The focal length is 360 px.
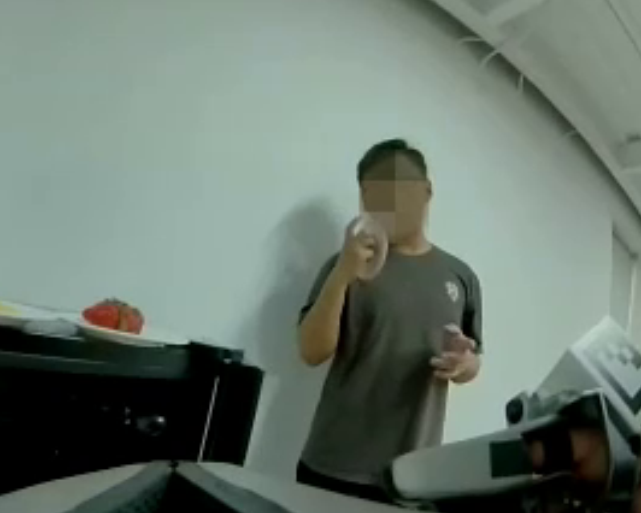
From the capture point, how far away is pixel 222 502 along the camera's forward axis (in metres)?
0.078

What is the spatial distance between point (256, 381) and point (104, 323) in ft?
0.595

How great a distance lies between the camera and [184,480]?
8.7 cm

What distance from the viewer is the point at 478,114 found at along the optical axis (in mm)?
1989

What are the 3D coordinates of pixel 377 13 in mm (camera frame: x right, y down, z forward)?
(332, -1119, 1630)

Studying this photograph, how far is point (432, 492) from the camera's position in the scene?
181 millimetres

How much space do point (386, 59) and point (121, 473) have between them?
1.812 metres

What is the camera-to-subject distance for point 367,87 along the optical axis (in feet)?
4.863

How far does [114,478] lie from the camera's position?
0.260 feet

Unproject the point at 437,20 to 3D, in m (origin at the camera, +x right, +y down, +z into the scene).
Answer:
(0.721, -1.276, 1.945)

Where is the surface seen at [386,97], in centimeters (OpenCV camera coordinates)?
(30.0, -65.3, 154.2)

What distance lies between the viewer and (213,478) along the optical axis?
0.296 ft

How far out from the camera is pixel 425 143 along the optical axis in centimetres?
164.6

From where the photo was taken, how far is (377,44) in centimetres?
157.8
